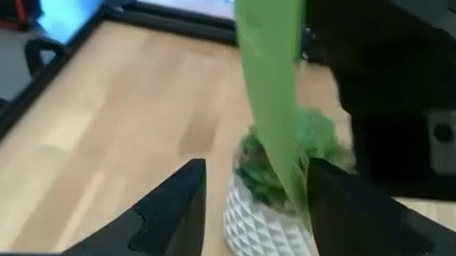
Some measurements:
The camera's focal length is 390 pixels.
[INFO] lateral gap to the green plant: 8.9cm to the right
